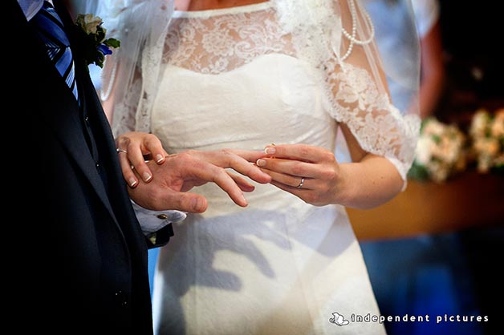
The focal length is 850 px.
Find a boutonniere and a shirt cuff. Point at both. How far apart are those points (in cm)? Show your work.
Boutonniere: at (94, 39), depth ≈ 119.8 cm
Shirt cuff: at (156, 218), depth ≈ 126.4 cm
Difference in the image plane ≈ 26.8 cm
Depth difference = 126.4 - 119.8 = 6.6 cm
Total distance = √(difference in the image plane² + depth difference²) = √(26.8² + 6.6²) = 27.6 cm
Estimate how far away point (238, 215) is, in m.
1.374
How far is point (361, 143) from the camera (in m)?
1.349
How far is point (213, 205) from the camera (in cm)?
138.0
